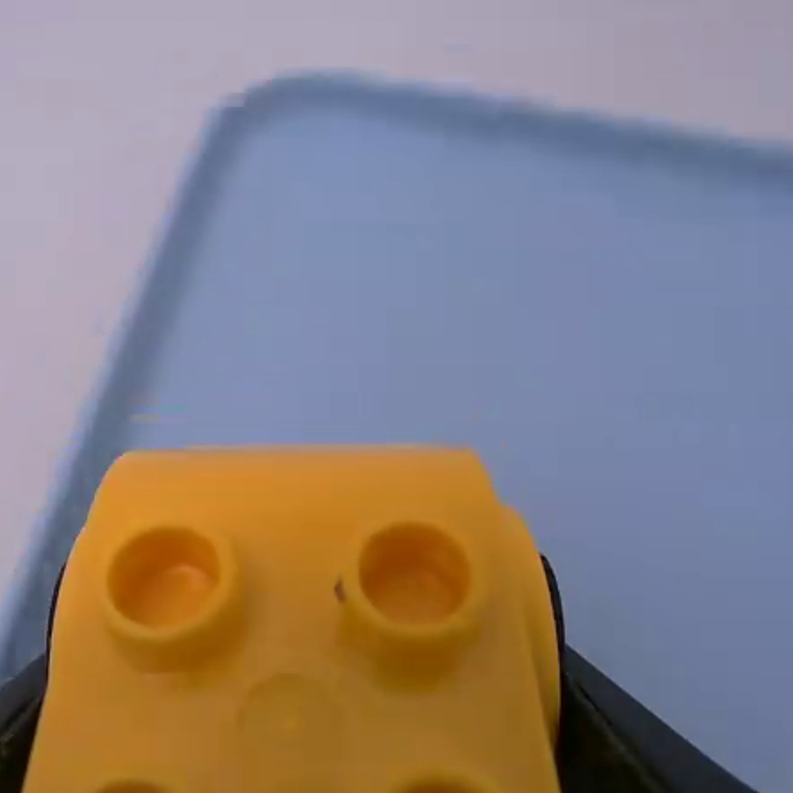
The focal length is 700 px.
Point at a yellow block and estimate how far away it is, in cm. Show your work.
Location: (307, 653)
Opposite edges: (52, 647), (555, 647)
Span in the image = 555 − 52 = 503 px
Actual span ≈ 4.9 cm
Distance from the camera = focal length × actual span / span in the image = 700 × 4.9 / 503 = 6.8 cm
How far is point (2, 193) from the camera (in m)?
0.191
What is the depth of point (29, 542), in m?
0.143
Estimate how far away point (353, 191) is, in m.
0.194
